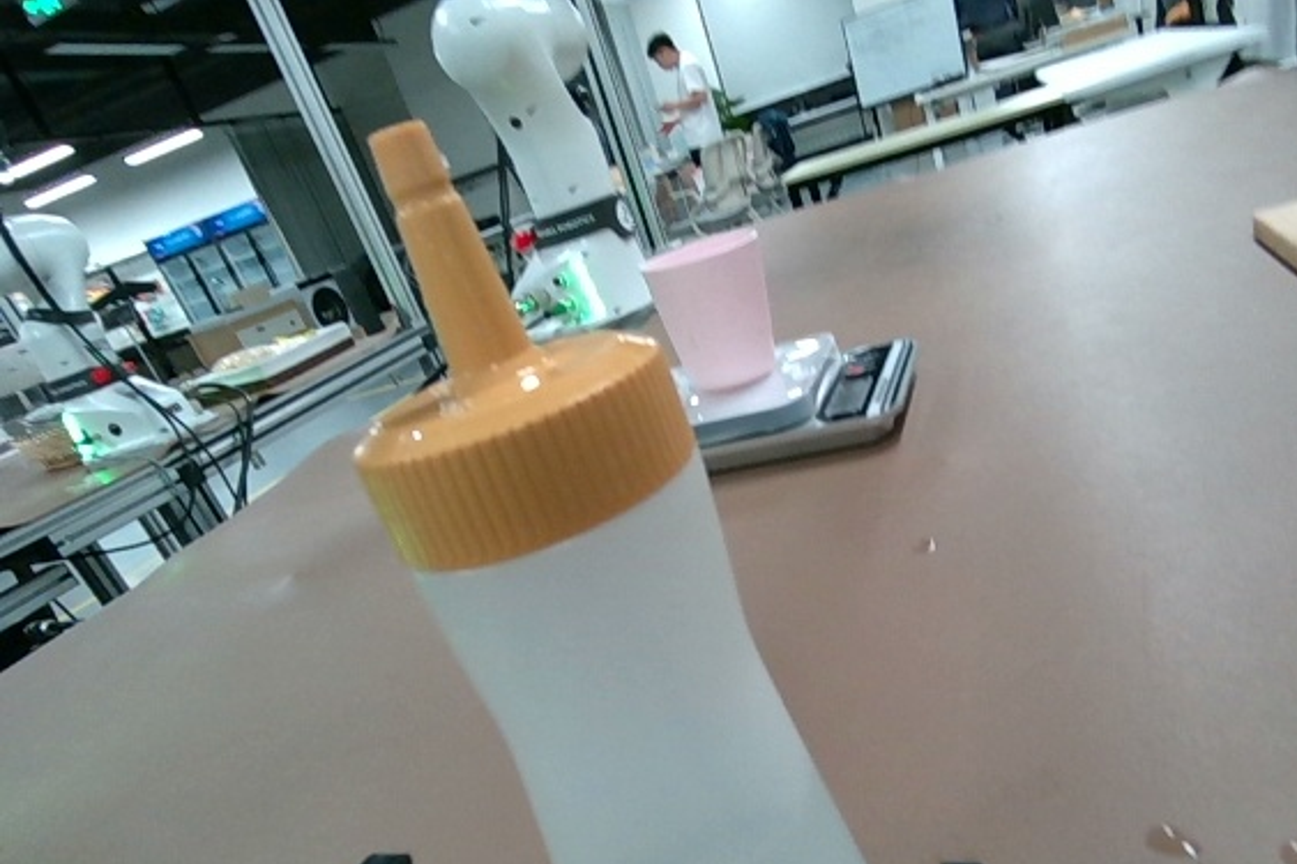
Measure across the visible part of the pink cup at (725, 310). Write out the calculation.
Physical size ≈ 6.4 cm
Endpoints: (667, 330), (766, 297)
Apparent size = sqrt((766 - 667)^2 + (330 - 297)^2) = 104 px
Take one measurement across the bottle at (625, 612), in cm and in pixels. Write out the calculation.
Physical size ≈ 4.6 cm
Endpoints: (471, 679), (729, 568)
Apparent size = sqrt((729 - 471)^2 + (679 - 568)^2) = 281 px
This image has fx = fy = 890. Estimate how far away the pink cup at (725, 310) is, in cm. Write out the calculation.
Depth = focal length * physical size / apparent size = 890 * 6.4 / 104 = 54.8 cm
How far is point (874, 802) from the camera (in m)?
0.26
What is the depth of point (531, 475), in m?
0.12
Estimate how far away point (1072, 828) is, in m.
0.23
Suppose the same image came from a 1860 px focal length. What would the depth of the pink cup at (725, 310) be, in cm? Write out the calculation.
Depth = focal length * physical size / apparent size = 1860 * 6.4 / 104 = 114.5 cm
